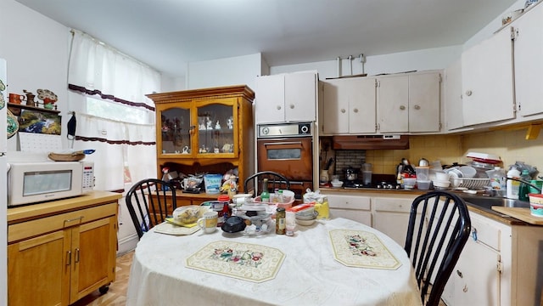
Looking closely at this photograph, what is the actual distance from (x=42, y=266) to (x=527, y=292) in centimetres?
283

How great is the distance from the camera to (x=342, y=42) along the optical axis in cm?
232

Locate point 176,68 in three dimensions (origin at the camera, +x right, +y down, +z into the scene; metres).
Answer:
(-1.36, -1.20, 3.00)

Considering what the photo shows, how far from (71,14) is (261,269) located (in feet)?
8.71

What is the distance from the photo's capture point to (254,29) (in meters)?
2.07

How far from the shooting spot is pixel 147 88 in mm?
2898

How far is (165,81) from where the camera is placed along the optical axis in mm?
3229

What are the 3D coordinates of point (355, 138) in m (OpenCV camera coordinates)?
(0.95, -0.16, 2.38)

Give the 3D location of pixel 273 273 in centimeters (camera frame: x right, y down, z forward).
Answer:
(1, 42, 74)

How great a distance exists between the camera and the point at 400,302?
635 mm

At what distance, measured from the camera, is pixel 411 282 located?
2.31ft

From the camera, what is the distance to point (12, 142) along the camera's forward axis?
5.43ft

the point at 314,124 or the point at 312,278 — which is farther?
the point at 314,124

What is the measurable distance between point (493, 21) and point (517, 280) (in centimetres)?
219

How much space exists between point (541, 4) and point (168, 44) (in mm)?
2932

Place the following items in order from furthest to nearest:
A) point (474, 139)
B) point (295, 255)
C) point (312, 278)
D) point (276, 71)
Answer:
point (276, 71)
point (474, 139)
point (295, 255)
point (312, 278)

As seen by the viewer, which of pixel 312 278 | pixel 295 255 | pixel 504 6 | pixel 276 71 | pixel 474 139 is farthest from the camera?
pixel 276 71

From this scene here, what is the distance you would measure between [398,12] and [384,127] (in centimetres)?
105

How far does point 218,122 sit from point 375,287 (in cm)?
219

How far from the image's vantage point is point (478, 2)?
1702mm

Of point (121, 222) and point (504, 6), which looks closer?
point (504, 6)

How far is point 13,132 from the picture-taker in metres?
1.60

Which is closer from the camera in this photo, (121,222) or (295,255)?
(295,255)
